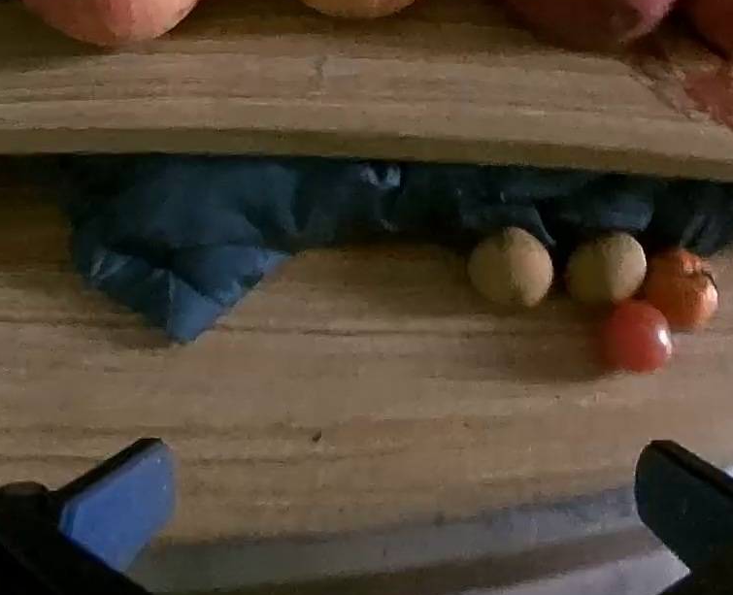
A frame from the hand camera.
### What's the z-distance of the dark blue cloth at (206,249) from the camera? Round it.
23 centimetres

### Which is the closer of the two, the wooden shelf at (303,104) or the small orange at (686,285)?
the wooden shelf

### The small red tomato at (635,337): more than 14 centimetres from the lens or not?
yes

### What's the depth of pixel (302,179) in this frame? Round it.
22 centimetres

